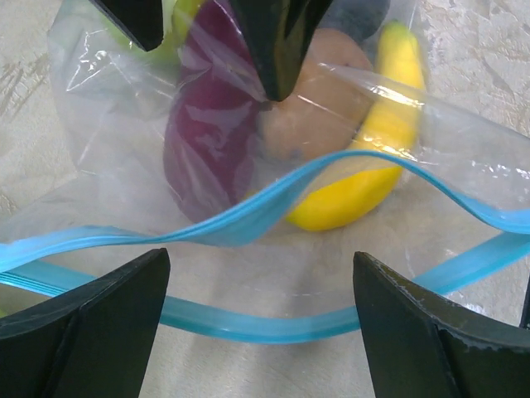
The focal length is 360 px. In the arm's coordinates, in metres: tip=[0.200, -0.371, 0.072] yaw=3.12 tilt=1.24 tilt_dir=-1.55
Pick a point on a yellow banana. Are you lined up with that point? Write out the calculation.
Yellow banana: at (341, 202)
Spot straight below the gripper: (276, 285)
Error right in the image ~ 0.037 m
Error up in the image ~ 0.038 m
Image right, in the arm's axes = (cos(yaw), sin(yaw)) = (cos(3.12), sin(3.12)) = (-1.000, 0.022)
Image up, in the arm's axes = (-sin(yaw), cos(yaw)) = (-0.022, -1.000)
Move = error right * image right + error up * image up = 0.037 * (-1.000, 0.022) + 0.038 * (-0.022, -1.000) = (-0.038, -0.037) m
Goal = tip + move = (0.200, -0.371) + (-0.038, -0.037) = (0.162, -0.408) m
Length of the move = sqrt((-0.038)**2 + (-0.037)**2) = 0.053 m
Lined up (within 0.02 m)? 0.053 >= 0.02, so no
